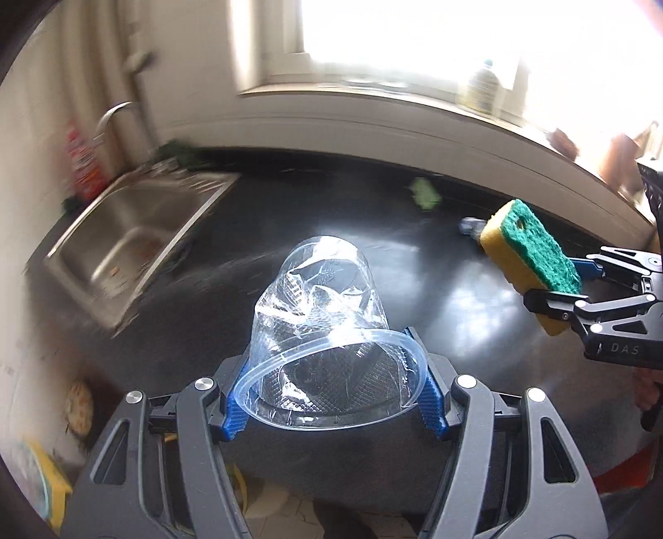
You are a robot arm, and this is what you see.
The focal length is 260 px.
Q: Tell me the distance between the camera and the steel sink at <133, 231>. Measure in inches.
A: 24.0
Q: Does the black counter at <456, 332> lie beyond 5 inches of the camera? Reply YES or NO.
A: YES
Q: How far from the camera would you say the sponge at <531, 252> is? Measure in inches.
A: 5.6
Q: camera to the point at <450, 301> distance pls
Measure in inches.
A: 12.1
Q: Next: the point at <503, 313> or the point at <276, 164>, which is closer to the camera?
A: point at <503, 313>
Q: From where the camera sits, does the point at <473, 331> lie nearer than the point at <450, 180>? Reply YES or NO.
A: YES
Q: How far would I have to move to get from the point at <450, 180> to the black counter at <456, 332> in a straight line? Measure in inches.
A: 11.9
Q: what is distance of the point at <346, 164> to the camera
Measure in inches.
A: 18.8
